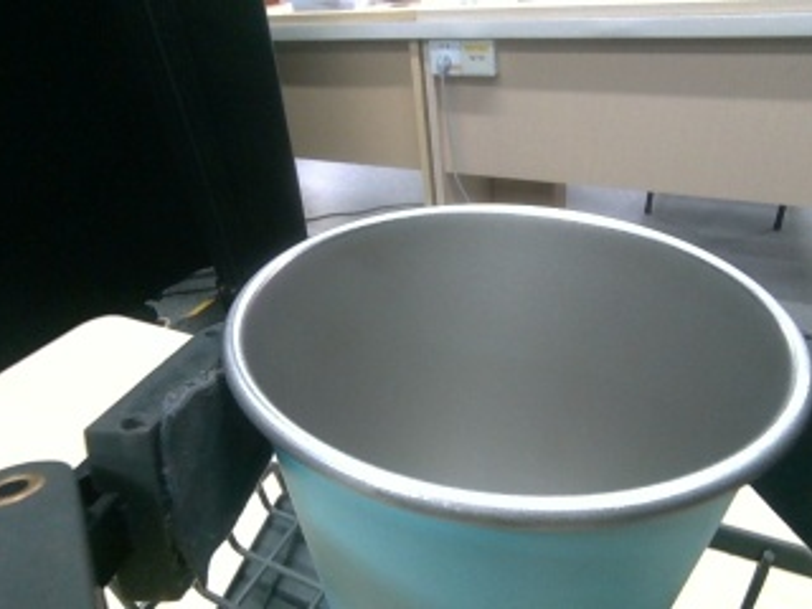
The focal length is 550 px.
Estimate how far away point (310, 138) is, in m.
1.63
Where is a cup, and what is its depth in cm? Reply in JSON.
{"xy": [518, 419], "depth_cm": 14.3}
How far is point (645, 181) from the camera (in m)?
1.32
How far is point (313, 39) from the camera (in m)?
1.45
